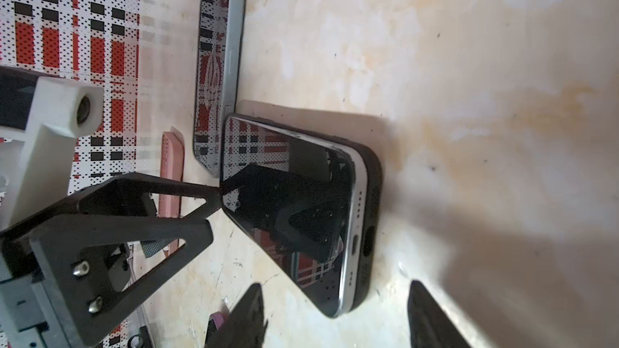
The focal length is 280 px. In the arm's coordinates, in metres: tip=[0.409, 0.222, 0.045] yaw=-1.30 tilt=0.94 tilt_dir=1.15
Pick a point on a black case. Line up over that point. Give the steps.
Black case: at (374, 202)
Where the gripper would land: (385, 274)
Offset right in the image: about 0.000 m
Offset up in the image: about 0.029 m
Image right, in the arm's axes = (cos(yaw), sin(yaw)) = (cos(-1.30), sin(-1.30)) = (0.267, -0.964)
Image up, in the arm's axes = (-sin(yaw), cos(yaw)) = (0.964, 0.267)
Move = offset right * image right + offset up * image up = 0.000 * (0.267, -0.964) + 0.029 * (0.964, 0.267) = (0.028, 0.008) m
Target = tip + move = (0.409, 0.222) + (0.028, 0.008) = (0.437, 0.230) m
Length of the move = sqrt(0.028^2 + 0.008^2) = 0.029 m
Lined up before moving (within 0.02 m)? 0.029 >= 0.02, so no
